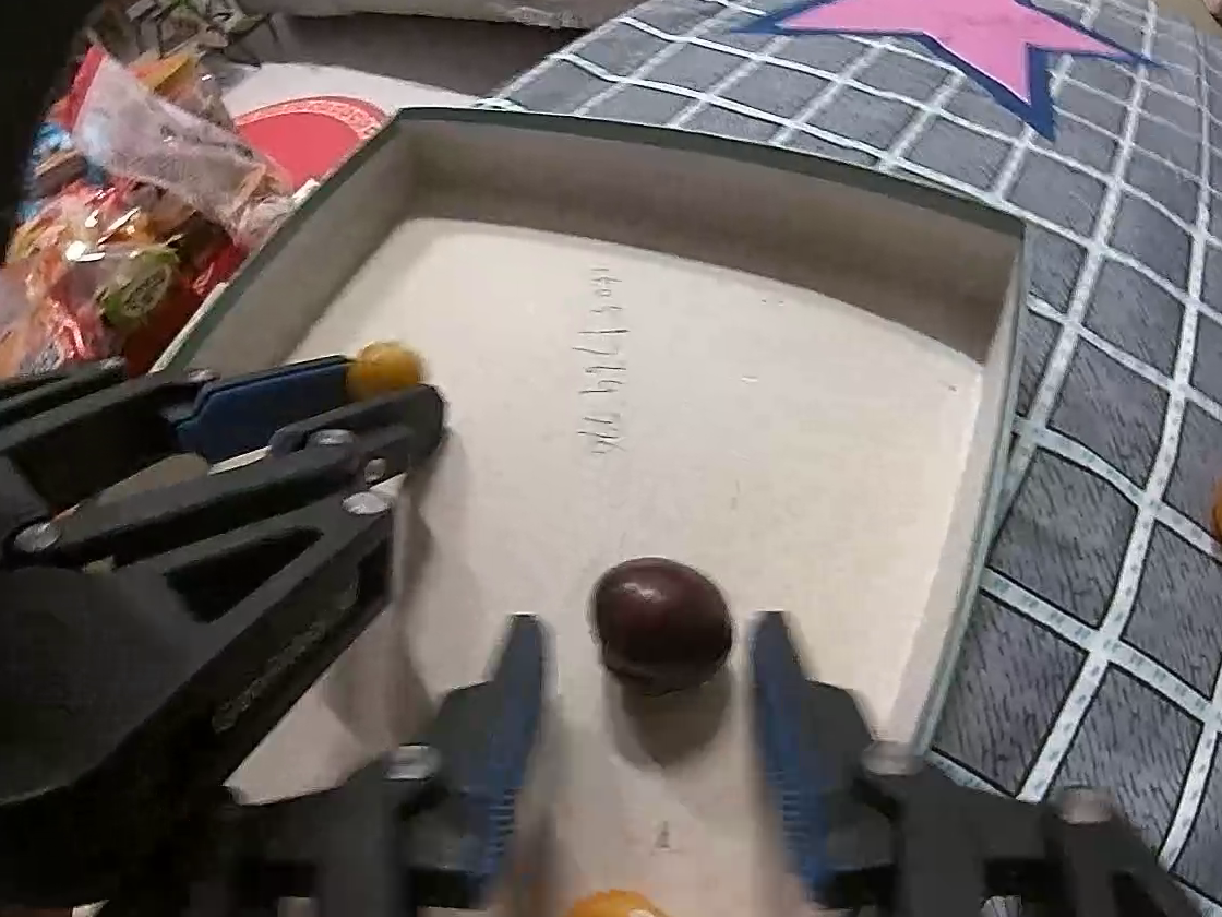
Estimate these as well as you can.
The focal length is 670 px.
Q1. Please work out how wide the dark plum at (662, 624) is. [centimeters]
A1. ~2.5 centimeters

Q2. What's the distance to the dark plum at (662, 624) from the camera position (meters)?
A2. ~0.115 meters

